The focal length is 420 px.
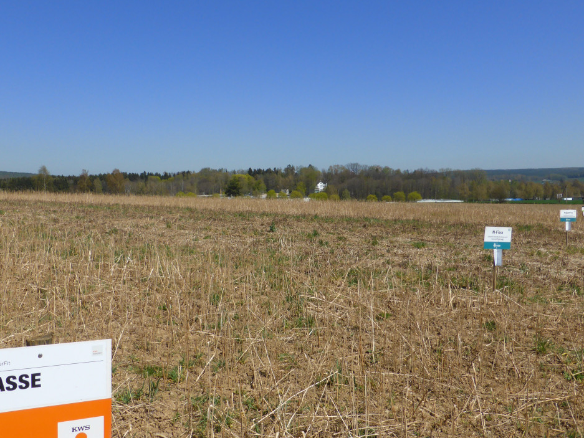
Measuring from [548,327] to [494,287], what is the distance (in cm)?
120

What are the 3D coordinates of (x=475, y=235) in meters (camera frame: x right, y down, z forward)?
(7.41, 0.68, 17.08)

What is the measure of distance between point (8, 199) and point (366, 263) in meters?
34.3

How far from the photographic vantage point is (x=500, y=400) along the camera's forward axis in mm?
3944

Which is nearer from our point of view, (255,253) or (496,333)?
(496,333)

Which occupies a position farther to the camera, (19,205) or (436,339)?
(19,205)

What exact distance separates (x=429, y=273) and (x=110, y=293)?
615 cm

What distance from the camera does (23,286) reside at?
6255 mm

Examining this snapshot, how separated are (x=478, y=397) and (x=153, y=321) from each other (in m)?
3.88

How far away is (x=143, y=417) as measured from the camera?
3508 millimetres

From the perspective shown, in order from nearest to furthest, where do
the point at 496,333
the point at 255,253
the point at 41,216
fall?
the point at 496,333
the point at 255,253
the point at 41,216

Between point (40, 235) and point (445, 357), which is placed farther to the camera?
point (40, 235)

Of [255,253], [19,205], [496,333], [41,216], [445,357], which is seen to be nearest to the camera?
[445,357]

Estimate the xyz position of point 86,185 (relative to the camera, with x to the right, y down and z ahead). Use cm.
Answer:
(-2995, -489, 6120)

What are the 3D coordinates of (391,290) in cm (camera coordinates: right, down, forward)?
(160, 116, 686)

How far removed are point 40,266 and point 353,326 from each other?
5.58 meters

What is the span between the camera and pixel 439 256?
37.8 ft

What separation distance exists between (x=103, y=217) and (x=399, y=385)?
18.2 metres

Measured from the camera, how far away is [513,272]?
31.5 ft

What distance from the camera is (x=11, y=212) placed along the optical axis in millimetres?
19482

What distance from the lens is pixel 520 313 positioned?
6.27 meters

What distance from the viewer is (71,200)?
33488mm

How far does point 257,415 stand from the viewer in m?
3.56
